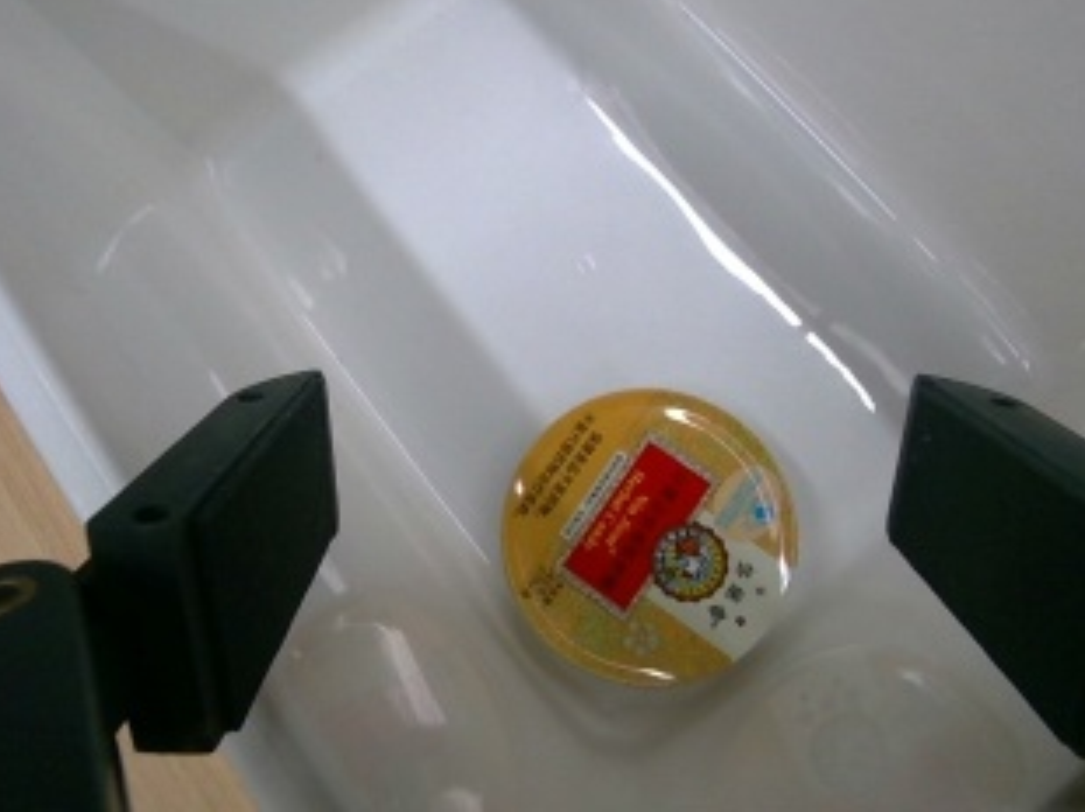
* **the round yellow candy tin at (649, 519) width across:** 7.0 centimetres
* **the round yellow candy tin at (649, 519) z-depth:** 18.5 centimetres
